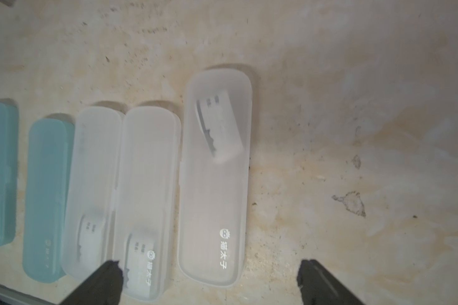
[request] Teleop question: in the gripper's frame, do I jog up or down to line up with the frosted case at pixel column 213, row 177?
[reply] Move the gripper down.
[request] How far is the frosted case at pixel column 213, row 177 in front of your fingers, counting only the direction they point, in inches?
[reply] Roughly 5.3 inches ahead of the tips.
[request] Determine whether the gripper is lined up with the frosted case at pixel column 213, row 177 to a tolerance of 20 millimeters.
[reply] no
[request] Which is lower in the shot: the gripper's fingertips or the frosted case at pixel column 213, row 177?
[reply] The gripper's fingertips are lower in the shot.
